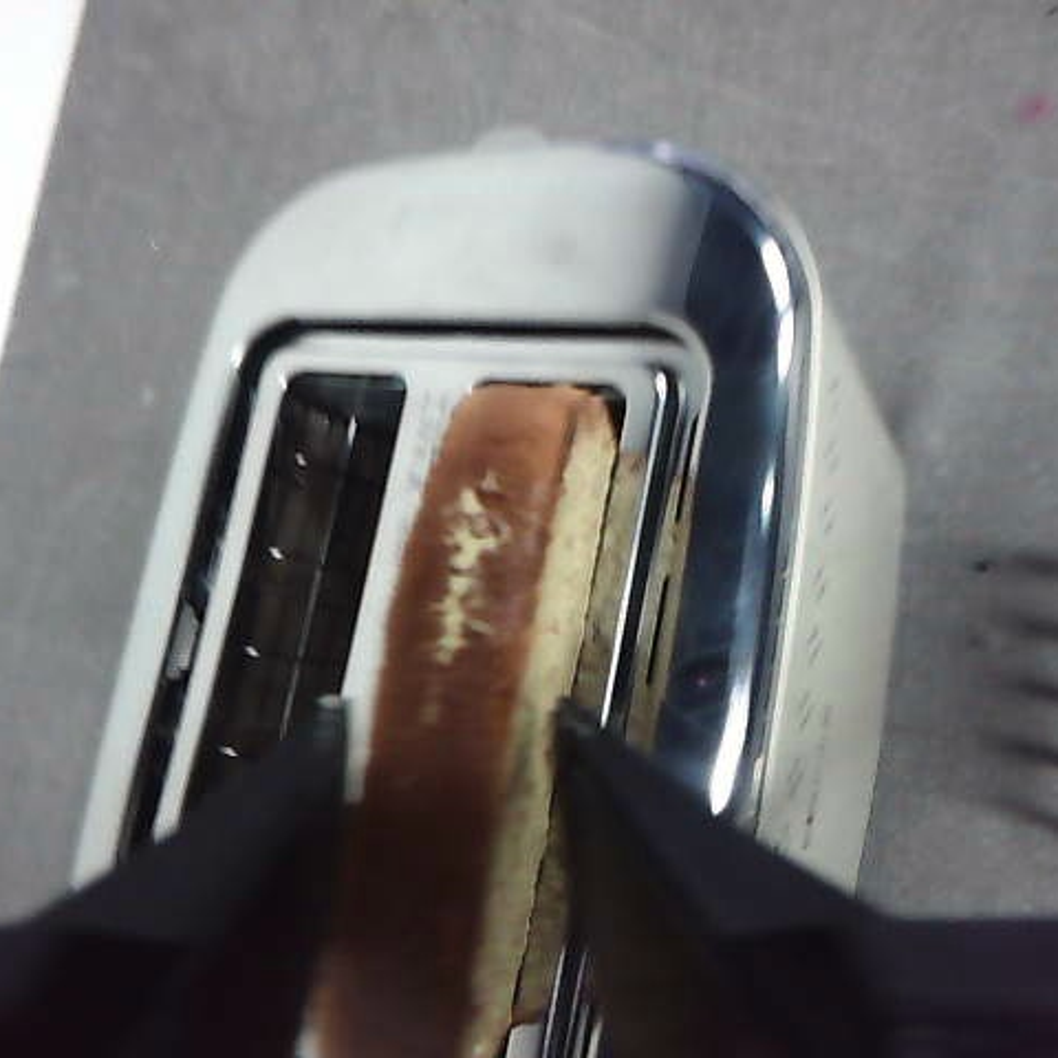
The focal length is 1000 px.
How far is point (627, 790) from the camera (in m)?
0.103
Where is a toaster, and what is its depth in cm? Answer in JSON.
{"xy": [620, 270], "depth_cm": 21.0}
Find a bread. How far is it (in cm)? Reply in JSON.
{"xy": [448, 827], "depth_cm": 11.1}
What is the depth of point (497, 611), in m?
0.117
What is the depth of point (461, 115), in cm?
46.9
